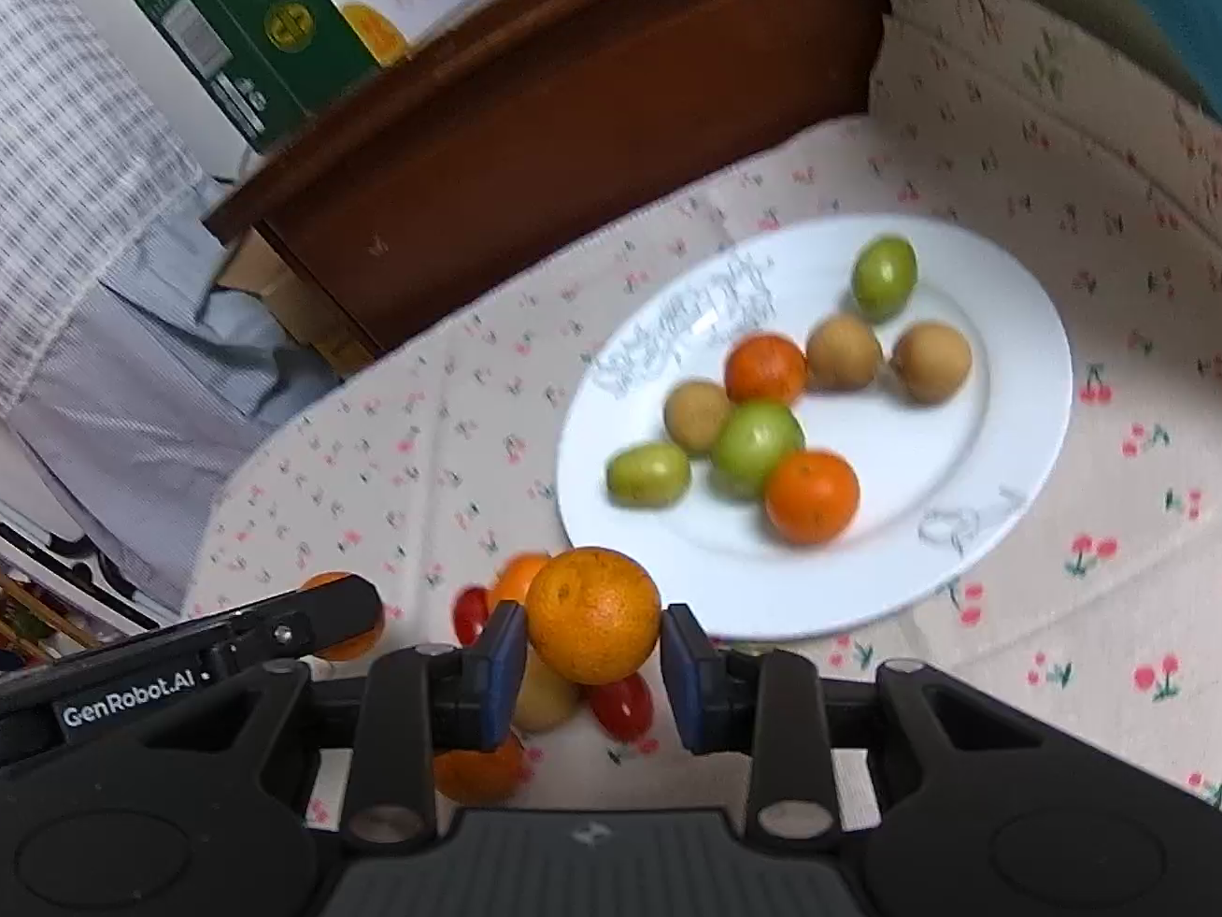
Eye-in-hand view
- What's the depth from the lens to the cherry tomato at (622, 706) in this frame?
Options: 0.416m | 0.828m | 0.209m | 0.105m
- 0.209m
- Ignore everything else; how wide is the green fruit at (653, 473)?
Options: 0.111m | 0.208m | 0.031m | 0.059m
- 0.031m
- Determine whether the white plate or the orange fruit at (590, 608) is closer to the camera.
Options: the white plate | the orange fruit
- the orange fruit
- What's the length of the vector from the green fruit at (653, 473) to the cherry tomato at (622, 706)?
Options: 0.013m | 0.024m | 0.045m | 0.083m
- 0.083m
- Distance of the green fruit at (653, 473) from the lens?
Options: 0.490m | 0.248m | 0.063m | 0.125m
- 0.248m
